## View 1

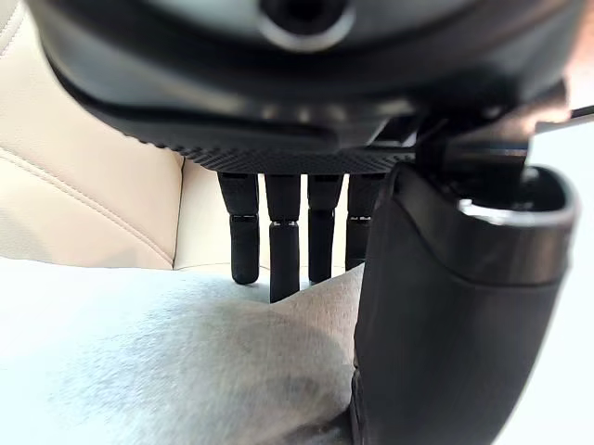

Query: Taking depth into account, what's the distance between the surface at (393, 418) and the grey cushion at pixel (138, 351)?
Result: It's about 7.8cm.
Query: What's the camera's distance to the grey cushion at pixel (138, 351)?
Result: Roughly 8.8cm from the viewpoint.
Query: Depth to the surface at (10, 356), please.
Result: Approximately 8.1cm.
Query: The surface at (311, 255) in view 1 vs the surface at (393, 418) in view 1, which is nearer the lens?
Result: The surface at (393, 418) in view 1.
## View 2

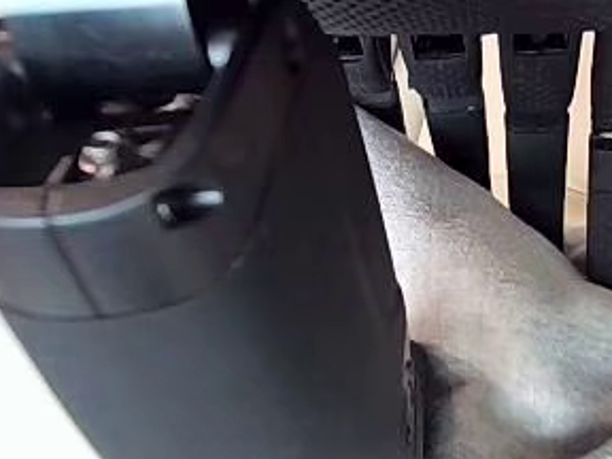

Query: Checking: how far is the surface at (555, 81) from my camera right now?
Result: About 11.1cm from the camera.
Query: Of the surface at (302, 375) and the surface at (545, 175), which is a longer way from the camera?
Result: The surface at (545, 175) is the farther one.
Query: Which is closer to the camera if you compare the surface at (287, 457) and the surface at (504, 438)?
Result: The surface at (287, 457) is the nearer one.
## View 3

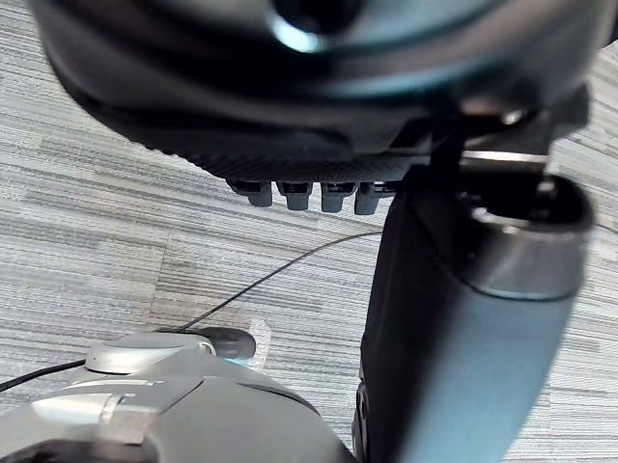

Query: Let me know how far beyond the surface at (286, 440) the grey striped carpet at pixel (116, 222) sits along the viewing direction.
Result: It's 46.0cm deeper.
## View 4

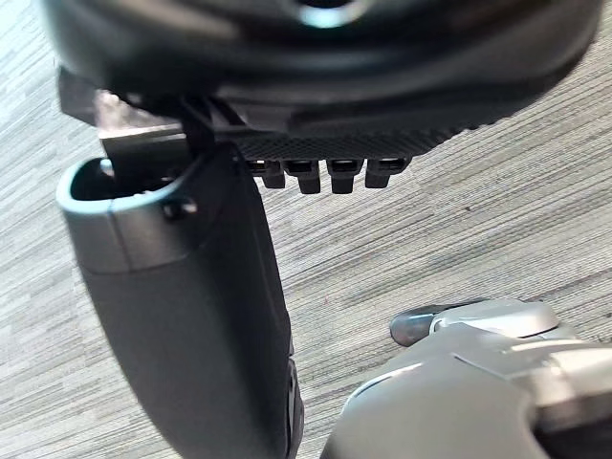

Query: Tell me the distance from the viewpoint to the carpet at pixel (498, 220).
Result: 56.1cm.
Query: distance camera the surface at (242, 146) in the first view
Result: I'd say 6.2cm.
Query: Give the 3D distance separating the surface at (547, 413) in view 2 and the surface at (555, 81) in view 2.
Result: approx 5.9cm
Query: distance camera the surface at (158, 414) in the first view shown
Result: 7.4cm.
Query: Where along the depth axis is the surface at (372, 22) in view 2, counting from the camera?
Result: Around 8.3cm.
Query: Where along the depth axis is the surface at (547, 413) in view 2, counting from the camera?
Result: That's 9.4cm.
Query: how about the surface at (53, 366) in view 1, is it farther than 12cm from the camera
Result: no
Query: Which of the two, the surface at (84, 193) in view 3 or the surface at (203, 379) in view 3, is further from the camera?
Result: Probably the surface at (84, 193) in view 3.
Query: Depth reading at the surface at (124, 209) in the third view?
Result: About 54.2cm from the camera.
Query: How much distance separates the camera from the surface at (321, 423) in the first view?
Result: It's about 8.3cm away.
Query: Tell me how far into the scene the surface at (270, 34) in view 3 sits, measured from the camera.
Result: I'd say 3.7cm.
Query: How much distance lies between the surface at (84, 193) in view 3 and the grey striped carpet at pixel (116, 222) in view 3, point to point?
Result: 7.6cm
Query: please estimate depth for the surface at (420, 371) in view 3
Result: The surface at (420, 371) in view 3 sits about 4.8cm away.
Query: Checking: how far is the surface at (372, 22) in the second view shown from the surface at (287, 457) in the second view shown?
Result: It's about 5.4cm.
